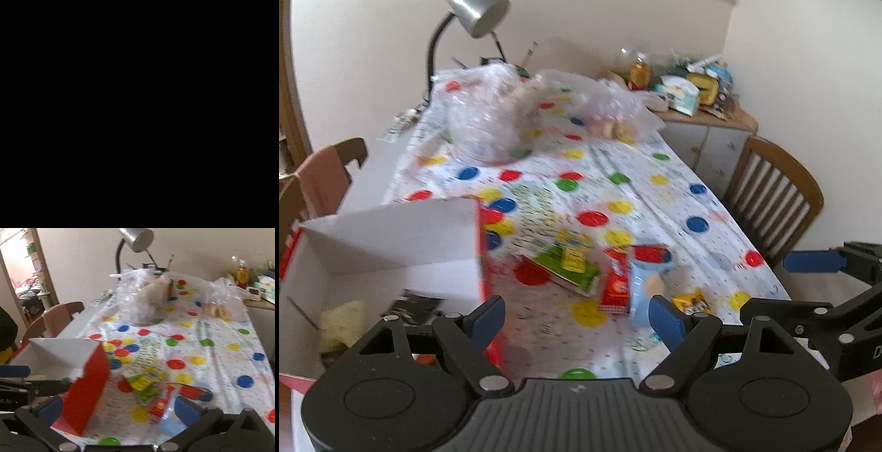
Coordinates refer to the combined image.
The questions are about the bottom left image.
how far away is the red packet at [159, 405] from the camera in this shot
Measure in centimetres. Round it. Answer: It's 34 cm away.
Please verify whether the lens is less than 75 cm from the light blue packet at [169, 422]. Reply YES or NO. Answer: YES.
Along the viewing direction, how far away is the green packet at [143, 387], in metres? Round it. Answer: Roughly 0.37 m from the viewpoint.
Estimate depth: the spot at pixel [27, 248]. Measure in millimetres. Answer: 2340 mm.
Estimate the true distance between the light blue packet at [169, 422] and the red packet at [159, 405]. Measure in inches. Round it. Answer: The distance is about 2 in.
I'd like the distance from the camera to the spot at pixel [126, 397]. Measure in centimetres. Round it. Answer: Its depth is about 39 cm.
